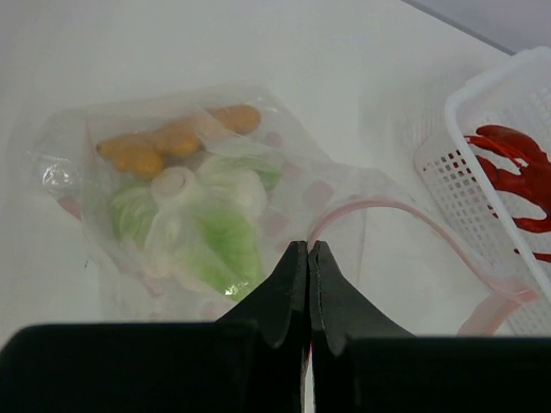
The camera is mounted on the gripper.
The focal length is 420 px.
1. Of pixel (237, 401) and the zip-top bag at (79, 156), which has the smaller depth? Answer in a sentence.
Pixel (237, 401) is nearer the lens.
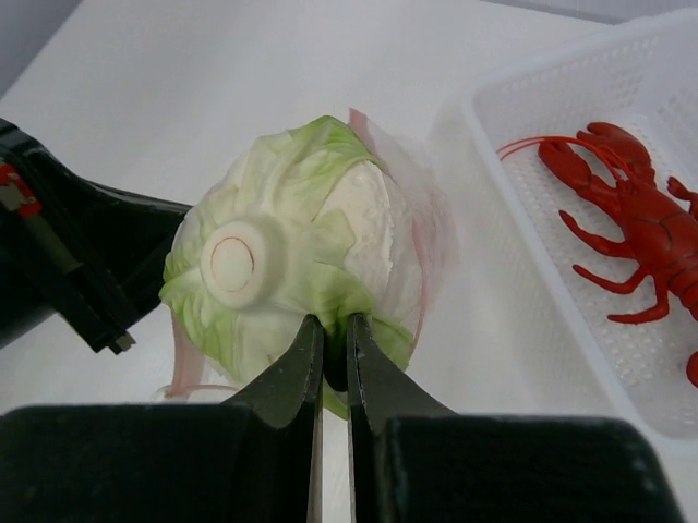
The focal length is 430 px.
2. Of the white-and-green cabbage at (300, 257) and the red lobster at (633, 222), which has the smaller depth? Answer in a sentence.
The white-and-green cabbage is nearer the lens.
